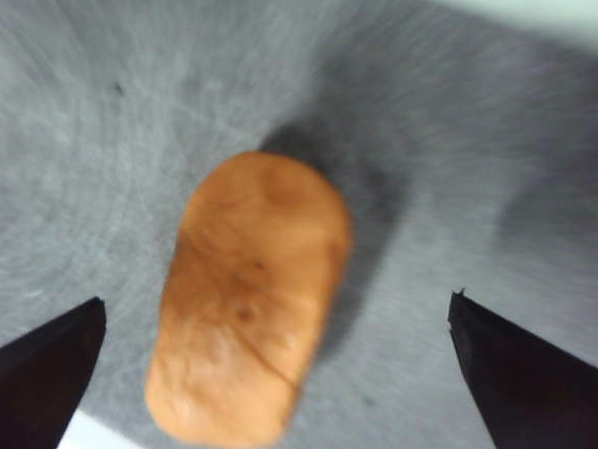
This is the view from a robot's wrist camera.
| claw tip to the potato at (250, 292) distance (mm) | 9 |
